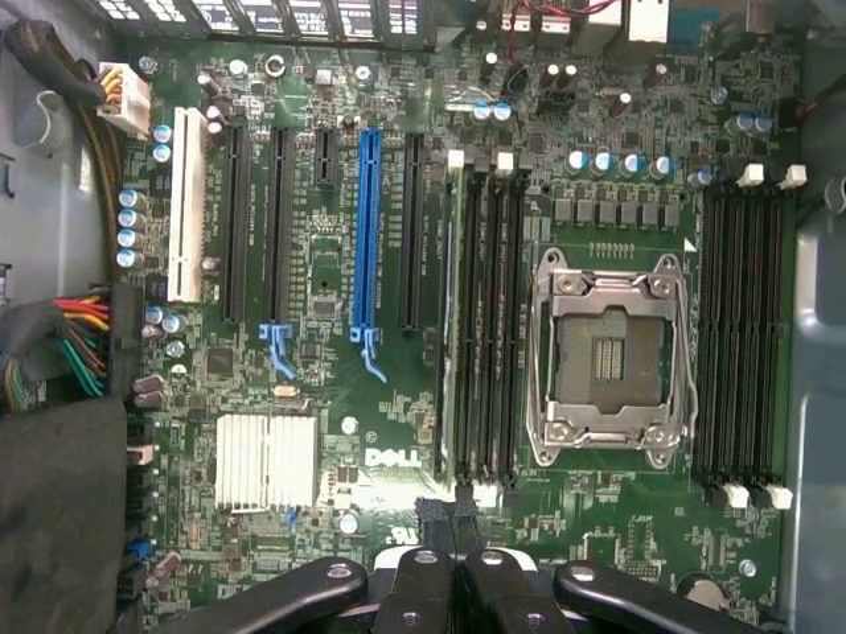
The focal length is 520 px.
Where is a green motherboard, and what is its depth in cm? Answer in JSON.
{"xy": [365, 412], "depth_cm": 24.6}
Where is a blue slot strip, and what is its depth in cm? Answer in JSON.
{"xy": [362, 326], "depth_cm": 23.6}
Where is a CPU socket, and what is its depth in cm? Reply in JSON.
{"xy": [610, 377], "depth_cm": 24.7}
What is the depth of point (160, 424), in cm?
24.3
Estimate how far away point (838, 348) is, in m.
0.23
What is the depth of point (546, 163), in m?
0.25
